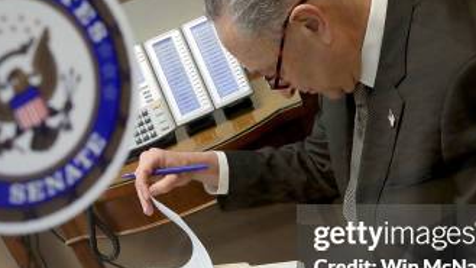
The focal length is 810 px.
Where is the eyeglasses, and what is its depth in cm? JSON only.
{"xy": [278, 63], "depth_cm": 108.6}
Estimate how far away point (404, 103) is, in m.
1.045
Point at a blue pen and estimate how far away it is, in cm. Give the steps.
Pixel: (172, 170)
Opposite edges: (122, 176), (207, 165)
Apparent size = sqrt((207 - 122)**2 + (176 - 165)**2) = 86 px
Physical size ~ 12.6 cm
Depth = focal length * physical size / apparent size = 810 * 12.6 / 86 = 118.7 cm
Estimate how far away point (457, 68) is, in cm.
97.8
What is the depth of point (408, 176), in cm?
101.1
